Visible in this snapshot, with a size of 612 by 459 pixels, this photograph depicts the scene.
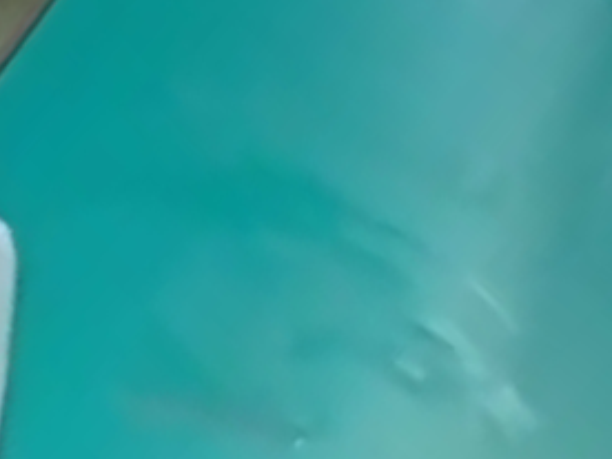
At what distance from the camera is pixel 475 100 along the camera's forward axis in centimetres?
57.6

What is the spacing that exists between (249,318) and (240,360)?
1.6 centimetres

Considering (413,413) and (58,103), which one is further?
(58,103)

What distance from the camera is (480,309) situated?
50.8 centimetres

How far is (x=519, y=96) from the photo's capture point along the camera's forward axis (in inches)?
22.93

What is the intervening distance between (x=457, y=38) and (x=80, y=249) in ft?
0.564

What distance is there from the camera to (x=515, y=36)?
59.3 centimetres

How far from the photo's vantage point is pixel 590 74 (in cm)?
59.4

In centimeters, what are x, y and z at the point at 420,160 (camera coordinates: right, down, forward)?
(3.7, -2.3, 54.8)

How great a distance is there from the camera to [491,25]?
595 millimetres

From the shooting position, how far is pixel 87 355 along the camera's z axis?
0.465 metres

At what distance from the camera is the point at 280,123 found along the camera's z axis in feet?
1.803

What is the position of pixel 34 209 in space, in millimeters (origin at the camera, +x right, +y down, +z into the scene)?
(-83, -6, 503)

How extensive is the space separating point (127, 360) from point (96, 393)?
0.016 m

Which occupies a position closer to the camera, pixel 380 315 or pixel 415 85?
pixel 380 315

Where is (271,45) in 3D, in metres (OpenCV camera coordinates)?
(-0.012, -0.064, 0.579)

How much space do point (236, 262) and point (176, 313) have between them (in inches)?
1.15

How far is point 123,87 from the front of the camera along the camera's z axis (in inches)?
21.84

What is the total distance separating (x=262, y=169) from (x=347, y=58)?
0.065 m

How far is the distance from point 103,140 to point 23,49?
0.052 meters
